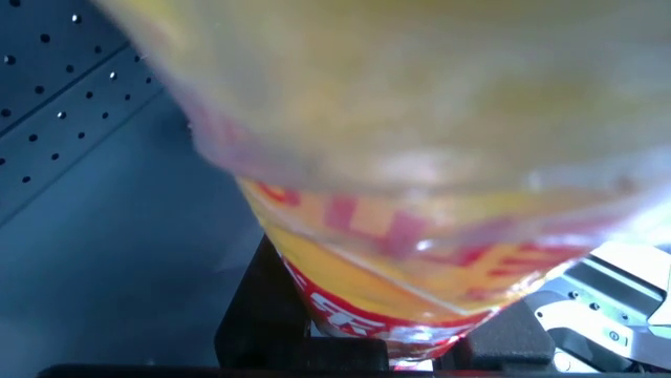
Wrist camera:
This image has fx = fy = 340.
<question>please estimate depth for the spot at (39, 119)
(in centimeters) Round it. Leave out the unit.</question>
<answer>24</answer>
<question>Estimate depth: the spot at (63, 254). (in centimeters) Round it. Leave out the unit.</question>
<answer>25</answer>
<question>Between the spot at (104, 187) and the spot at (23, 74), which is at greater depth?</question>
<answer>spot at (104, 187)</answer>
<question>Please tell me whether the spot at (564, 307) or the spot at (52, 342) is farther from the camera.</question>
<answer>spot at (564, 307)</answer>
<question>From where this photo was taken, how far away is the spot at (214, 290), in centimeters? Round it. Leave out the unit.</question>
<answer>25</answer>
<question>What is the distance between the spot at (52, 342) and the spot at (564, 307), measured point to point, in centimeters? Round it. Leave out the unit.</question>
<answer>48</answer>
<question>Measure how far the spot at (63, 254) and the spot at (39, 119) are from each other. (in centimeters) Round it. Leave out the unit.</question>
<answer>10</answer>
